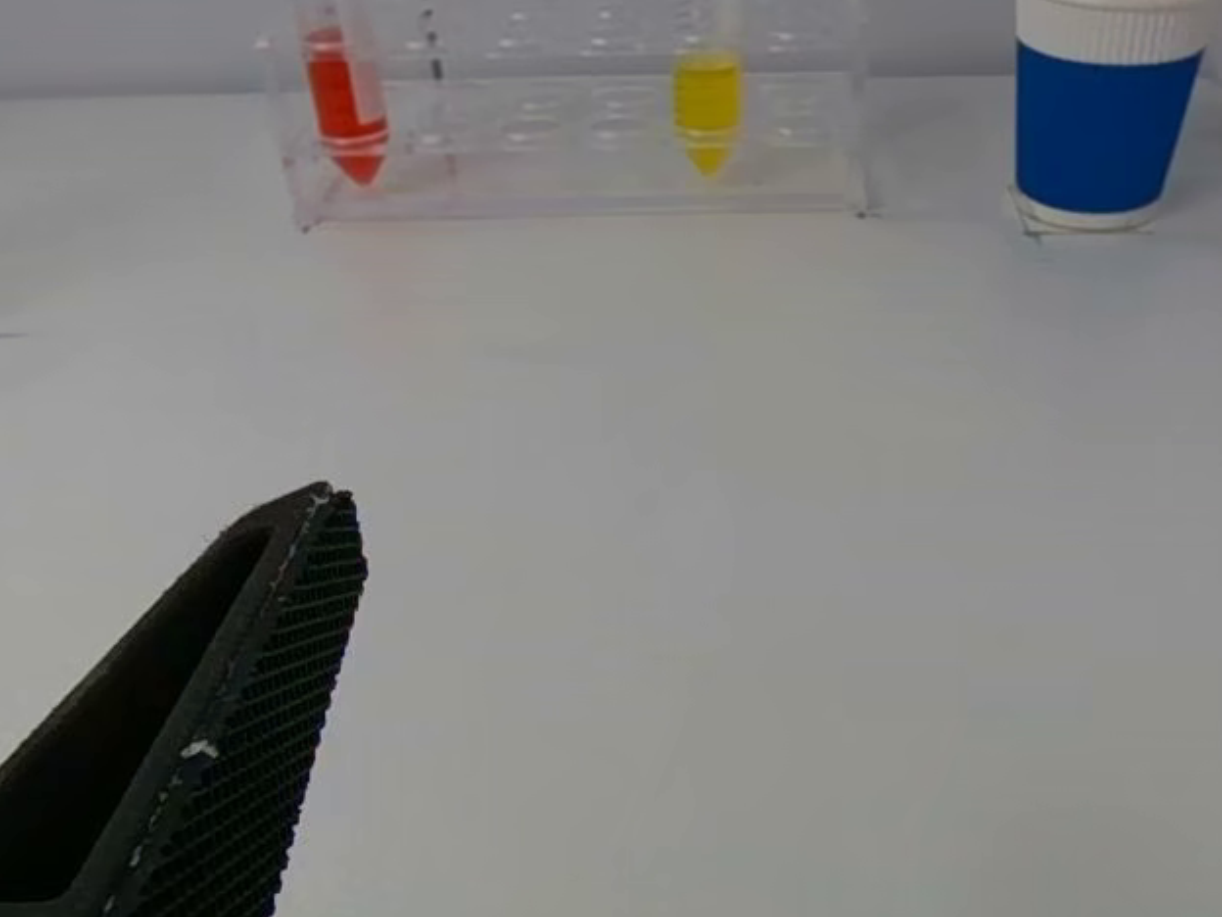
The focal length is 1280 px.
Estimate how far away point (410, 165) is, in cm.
55.3
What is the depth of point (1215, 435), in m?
0.388
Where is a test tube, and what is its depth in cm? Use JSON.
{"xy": [337, 46], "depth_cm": 49.7}
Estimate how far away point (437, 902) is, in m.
0.259
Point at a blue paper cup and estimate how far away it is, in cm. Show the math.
Location: (1113, 2)
Edges: (1017, 87), (1191, 87)
Size in the image = 1191 - 1017 = 174 px
Real size ≈ 6.3 cm
Distance from the camera = focal length · real size / size in the image = 1280 · 6.3 / 174 = 46.3 cm
